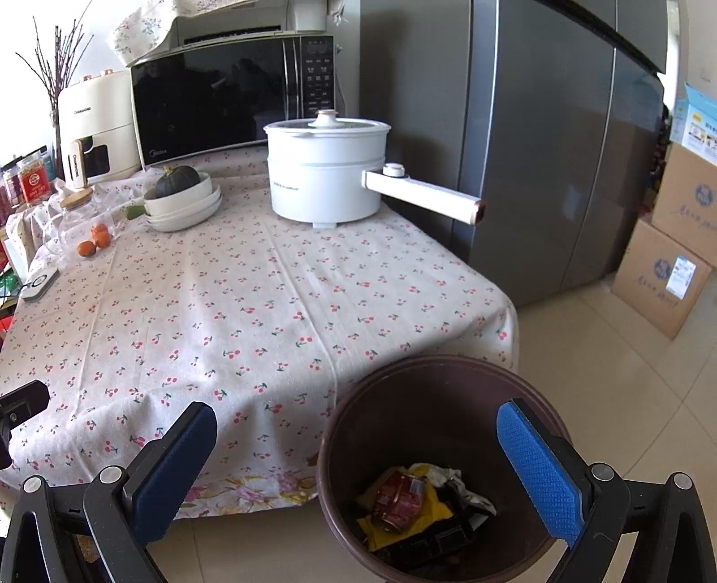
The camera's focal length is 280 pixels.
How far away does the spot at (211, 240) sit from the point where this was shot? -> 54.3 cm
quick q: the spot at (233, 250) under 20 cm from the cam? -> no
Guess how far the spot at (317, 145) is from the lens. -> 48.5 cm
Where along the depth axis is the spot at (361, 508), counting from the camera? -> 41.8 cm
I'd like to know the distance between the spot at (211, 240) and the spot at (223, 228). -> 5.0 cm
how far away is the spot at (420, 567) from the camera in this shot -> 35.2 cm
